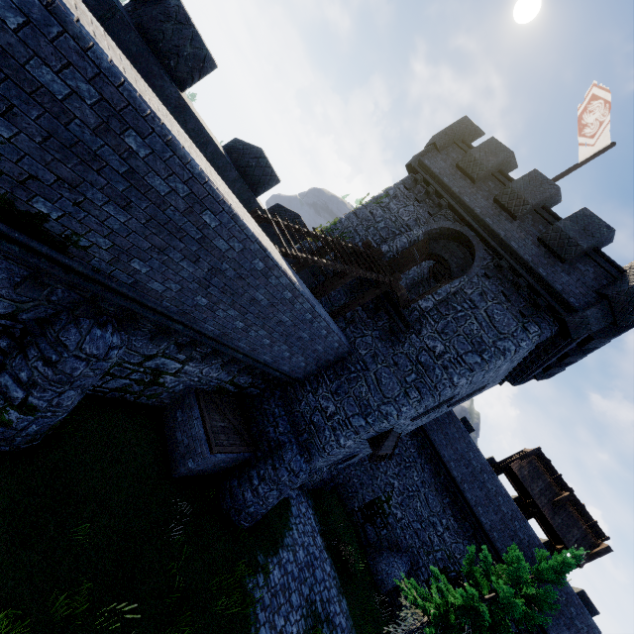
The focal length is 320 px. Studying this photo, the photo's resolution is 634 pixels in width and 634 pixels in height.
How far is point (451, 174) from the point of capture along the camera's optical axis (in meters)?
14.6

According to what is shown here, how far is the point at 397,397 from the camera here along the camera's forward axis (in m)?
12.3

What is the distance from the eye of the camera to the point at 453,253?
14.7 m

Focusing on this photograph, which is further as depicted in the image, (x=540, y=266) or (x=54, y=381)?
(x=540, y=266)

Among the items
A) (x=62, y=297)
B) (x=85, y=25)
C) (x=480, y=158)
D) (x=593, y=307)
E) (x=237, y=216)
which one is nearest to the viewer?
(x=85, y=25)

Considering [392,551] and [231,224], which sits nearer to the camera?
[231,224]

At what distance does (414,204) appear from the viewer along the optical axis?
15.2m

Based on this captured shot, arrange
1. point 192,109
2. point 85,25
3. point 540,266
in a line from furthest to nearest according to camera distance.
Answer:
1. point 540,266
2. point 192,109
3. point 85,25

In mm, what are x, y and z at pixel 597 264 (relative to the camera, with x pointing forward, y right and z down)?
(11273, 9988, -1850)

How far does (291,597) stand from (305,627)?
3.93 ft

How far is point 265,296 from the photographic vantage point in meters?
7.80

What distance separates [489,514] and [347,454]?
12956 mm

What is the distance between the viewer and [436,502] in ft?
73.4

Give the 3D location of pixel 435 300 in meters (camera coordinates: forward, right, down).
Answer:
(13.01, 4.86, -0.67)

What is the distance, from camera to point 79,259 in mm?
4980

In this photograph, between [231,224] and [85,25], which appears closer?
[85,25]

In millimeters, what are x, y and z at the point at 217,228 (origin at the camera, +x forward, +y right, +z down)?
(5594, -1757, -1565)

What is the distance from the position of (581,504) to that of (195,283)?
28156 millimetres

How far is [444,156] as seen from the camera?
1513cm

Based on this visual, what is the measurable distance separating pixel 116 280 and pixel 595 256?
14.8 meters

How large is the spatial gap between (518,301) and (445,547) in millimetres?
18514

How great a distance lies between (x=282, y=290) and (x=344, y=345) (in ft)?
17.2

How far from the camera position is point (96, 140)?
3854mm
